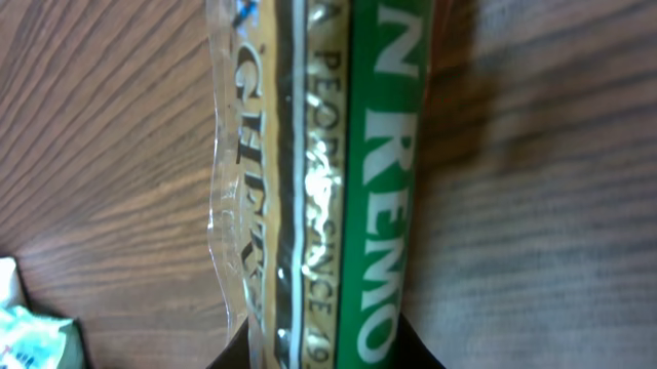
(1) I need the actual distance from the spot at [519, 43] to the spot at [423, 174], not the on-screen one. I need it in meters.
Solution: 0.050
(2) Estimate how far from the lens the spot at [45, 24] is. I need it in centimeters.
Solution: 17.7
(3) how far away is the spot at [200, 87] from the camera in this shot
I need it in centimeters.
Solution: 14.9
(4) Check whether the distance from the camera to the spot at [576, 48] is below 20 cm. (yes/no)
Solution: Yes.
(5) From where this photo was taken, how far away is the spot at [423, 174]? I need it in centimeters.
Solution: 12.1
